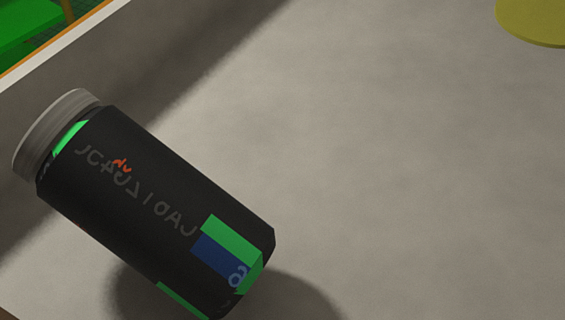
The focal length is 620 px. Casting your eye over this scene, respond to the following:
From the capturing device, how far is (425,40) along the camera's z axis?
0.546 metres

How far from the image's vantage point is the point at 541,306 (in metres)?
0.364

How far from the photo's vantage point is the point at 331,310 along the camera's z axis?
365mm

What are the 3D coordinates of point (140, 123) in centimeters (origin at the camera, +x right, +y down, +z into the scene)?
(-10.8, -2.8, 47.9)

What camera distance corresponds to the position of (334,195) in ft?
1.394

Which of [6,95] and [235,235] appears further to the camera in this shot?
[6,95]

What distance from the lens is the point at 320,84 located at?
0.507m

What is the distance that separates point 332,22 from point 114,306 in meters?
0.324

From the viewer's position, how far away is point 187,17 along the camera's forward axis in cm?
53.5

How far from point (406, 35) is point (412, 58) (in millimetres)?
33

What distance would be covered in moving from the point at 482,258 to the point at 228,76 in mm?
248

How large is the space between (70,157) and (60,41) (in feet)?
0.495

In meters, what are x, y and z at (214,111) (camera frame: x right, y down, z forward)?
(-0.053, -0.038, 0.486)

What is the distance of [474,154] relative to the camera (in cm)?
45.0

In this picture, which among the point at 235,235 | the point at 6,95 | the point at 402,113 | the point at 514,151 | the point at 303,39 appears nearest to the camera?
the point at 235,235

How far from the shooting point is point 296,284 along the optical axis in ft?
1.237

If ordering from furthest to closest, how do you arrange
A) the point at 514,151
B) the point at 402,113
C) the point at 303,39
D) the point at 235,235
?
the point at 303,39
the point at 402,113
the point at 514,151
the point at 235,235

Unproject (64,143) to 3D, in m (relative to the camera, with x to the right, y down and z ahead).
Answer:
(-0.109, -0.008, 0.313)

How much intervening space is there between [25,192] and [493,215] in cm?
31.7

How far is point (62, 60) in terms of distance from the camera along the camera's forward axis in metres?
0.429

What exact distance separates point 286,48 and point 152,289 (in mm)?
254

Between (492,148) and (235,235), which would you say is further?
(492,148)

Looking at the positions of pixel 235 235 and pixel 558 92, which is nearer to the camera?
pixel 235 235
